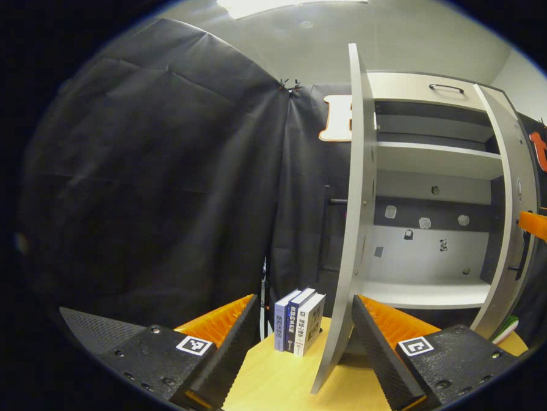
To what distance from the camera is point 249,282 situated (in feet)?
2.354

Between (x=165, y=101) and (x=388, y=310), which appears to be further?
(x=165, y=101)

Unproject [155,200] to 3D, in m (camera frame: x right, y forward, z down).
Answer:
(-0.310, 0.443, -0.016)

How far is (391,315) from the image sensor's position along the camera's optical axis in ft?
0.291

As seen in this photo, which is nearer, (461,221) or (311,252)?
(461,221)

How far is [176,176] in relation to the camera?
0.492m

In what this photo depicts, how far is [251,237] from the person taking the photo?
727 mm

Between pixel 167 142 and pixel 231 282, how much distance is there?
1.807 feet

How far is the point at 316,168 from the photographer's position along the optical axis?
2.722ft

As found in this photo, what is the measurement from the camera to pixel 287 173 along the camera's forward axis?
850 millimetres

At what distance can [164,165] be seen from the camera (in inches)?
18.01

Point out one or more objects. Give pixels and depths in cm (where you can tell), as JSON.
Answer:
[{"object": "wooden table", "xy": [278, 387]}, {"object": "white cabinet", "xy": [436, 161], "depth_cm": 39.9}]

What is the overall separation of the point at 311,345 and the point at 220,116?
959 mm

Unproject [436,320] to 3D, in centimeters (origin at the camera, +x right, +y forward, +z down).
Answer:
(54.9, 38.7, 46.5)

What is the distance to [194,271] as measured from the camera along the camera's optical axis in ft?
1.689

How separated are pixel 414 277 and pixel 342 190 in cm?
49.0

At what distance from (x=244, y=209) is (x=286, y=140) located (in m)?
0.436

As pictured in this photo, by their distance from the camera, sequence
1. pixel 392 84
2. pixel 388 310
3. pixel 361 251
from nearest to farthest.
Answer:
pixel 388 310 → pixel 361 251 → pixel 392 84
